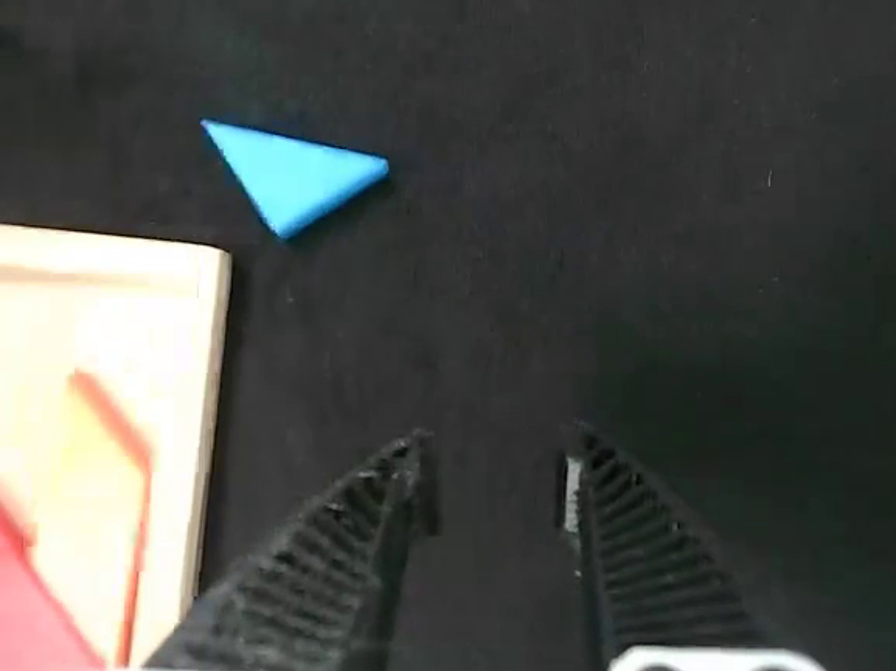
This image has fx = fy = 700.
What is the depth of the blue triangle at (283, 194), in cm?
18.4
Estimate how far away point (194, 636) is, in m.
0.085
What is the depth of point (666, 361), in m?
0.194
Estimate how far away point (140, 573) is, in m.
0.178
